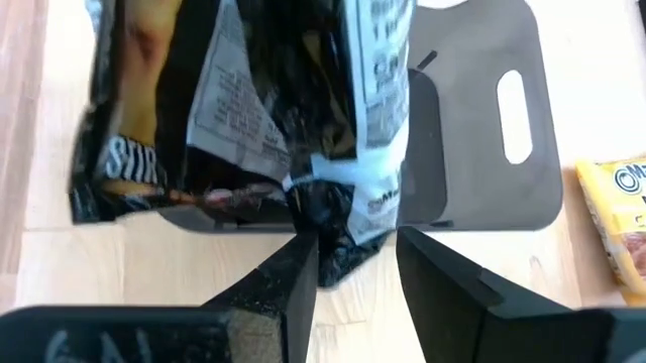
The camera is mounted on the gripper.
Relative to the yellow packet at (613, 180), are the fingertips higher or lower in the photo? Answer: Lower
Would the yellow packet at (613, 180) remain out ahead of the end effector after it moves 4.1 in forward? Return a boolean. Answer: True
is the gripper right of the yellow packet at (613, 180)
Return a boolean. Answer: False
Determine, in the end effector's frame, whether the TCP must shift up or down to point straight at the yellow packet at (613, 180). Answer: Down
